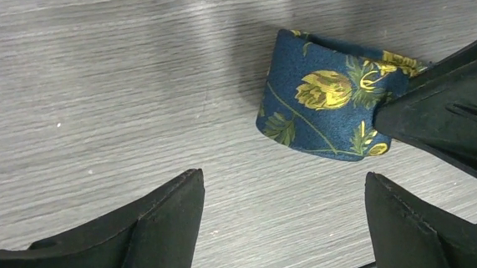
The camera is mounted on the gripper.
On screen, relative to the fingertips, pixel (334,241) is lower.
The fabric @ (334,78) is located 5.0 cm from the end effector's fingertips.
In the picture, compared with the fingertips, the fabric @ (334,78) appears higher.
